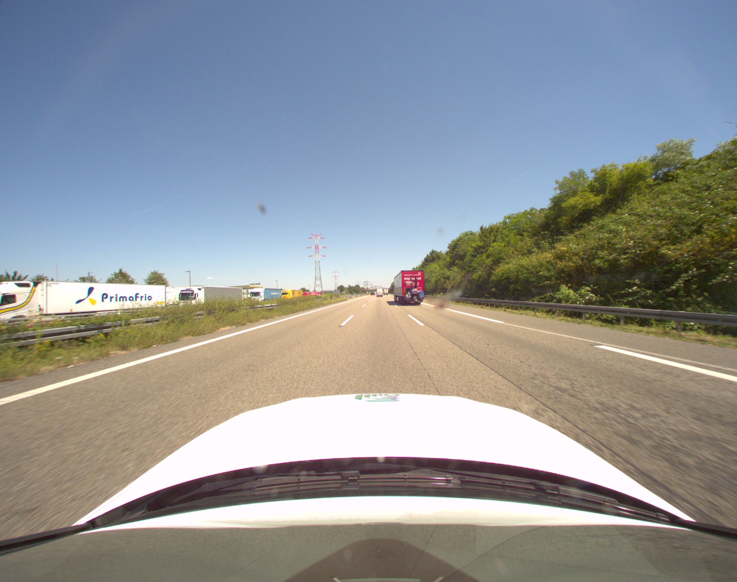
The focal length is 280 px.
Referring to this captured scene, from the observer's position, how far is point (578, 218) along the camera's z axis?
24031 mm

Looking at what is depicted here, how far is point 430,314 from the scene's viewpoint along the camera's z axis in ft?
60.3

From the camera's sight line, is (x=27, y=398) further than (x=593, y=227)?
No

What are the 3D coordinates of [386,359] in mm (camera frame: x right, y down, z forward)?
(289, 1561, 6196)

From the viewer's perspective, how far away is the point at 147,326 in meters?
9.23

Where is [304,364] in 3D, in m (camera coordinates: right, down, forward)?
(-1.48, 1.58, 5.88)

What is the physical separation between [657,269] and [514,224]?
83.9ft

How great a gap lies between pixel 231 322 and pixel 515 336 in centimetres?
1260

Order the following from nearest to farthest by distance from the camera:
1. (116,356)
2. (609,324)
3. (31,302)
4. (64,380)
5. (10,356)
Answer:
(64,380)
(10,356)
(116,356)
(609,324)
(31,302)

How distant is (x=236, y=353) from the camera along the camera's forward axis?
7.09 m

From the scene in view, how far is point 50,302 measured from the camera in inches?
964

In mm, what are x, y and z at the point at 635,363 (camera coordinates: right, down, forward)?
(5189, 1461, 5470)

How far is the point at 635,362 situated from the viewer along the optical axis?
18.5 ft

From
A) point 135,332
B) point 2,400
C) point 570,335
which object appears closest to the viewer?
point 2,400

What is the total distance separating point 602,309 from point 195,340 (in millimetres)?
15816

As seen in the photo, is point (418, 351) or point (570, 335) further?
point (570, 335)

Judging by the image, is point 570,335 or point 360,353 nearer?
point 360,353

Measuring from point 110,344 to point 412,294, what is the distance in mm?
24914

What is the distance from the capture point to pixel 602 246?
15.6 metres

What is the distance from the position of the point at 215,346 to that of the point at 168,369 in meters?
2.46

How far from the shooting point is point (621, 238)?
48.4ft

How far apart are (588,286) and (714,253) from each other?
235 inches

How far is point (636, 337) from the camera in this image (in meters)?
8.39
